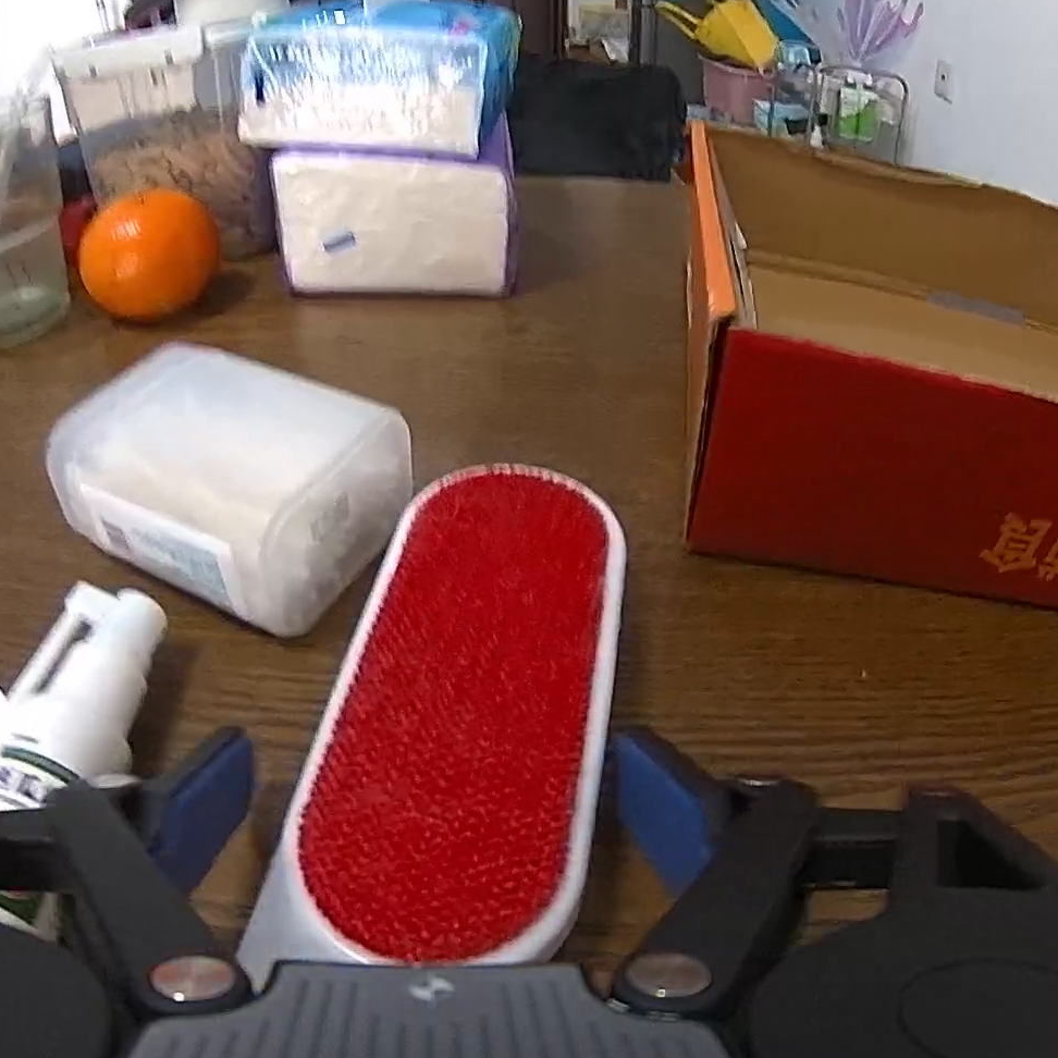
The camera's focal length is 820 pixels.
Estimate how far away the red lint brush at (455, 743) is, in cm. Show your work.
Physical size ≈ 5.5 cm
Opposite edges: (329, 699), (600, 795)
Size in pixels = √((600 - 329)² + (795 - 699)²) = 288 px
Depth = focal length · physical size / size in pixels = 820 · 5.5 / 288 = 15.7 cm
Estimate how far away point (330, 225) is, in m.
0.326
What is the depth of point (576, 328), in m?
0.323
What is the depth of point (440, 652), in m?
0.161
